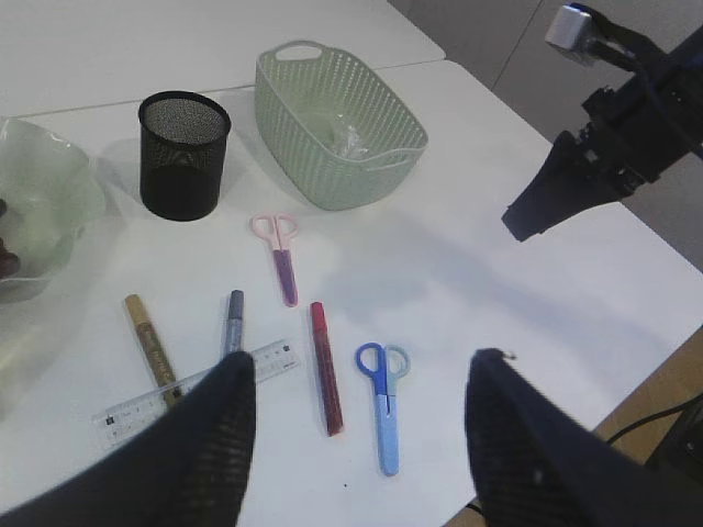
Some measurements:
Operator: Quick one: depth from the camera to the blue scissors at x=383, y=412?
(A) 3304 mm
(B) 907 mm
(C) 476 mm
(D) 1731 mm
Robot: C
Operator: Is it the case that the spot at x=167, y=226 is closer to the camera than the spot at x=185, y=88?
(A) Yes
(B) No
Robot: A
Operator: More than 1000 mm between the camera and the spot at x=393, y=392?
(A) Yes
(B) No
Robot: B
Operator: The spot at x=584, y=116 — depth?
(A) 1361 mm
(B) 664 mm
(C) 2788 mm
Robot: A
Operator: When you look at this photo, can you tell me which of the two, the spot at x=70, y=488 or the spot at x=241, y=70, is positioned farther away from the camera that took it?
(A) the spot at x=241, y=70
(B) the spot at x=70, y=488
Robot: A
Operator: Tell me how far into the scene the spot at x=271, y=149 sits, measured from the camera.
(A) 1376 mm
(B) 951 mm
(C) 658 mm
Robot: C
